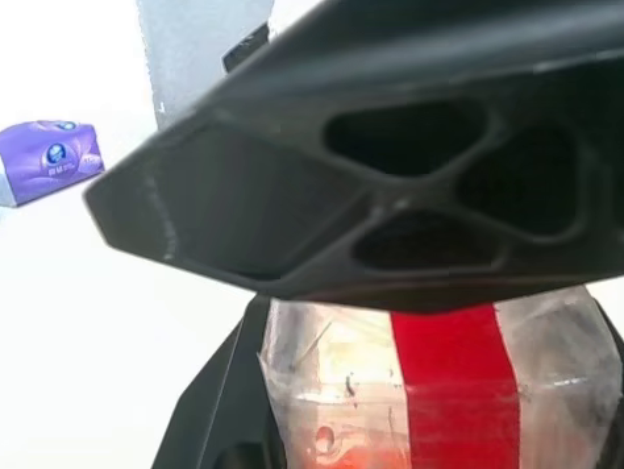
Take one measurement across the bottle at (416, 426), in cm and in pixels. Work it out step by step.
True size ~ 3.9 cm
Endpoints: (281, 433), (613, 418)
Apparent size = sqrt((613 - 281)**2 + (433 - 418)**2) = 332 px
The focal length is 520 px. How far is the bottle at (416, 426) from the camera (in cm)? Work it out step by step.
Distance = focal length * true size / apparent size = 520 * 3.9 / 332 = 6.1 cm
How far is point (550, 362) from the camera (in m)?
0.06
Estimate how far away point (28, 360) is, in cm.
30.7
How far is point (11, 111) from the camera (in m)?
0.55
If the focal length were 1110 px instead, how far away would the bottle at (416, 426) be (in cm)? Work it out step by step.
Distance = focal length * true size / apparent size = 1110 * 3.9 / 332 = 13.0 cm
